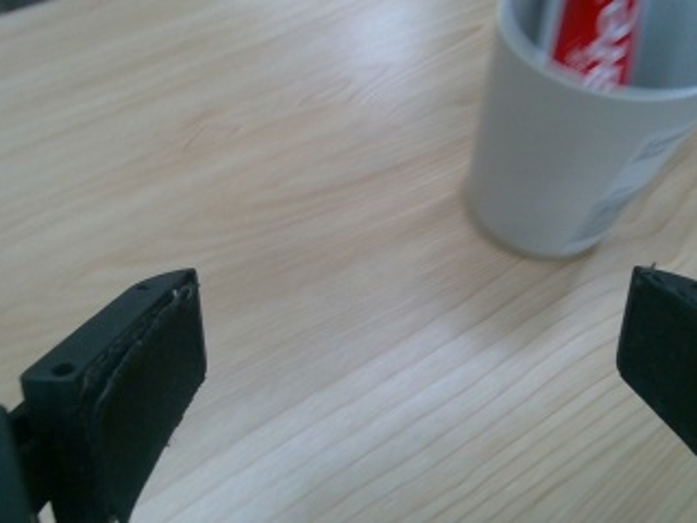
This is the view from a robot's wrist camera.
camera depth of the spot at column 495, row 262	21.4cm
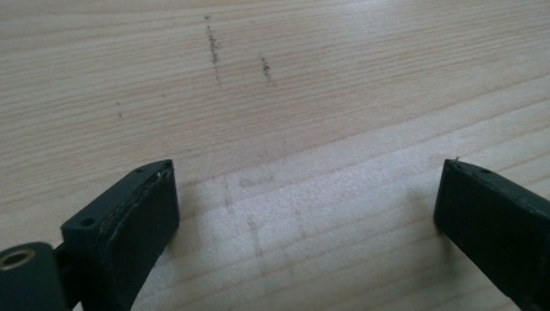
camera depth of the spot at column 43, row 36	13.1cm
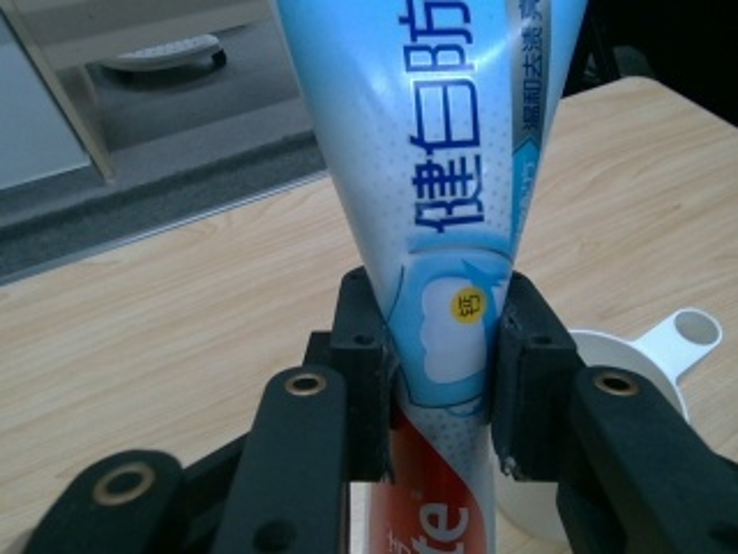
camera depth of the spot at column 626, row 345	23.1cm
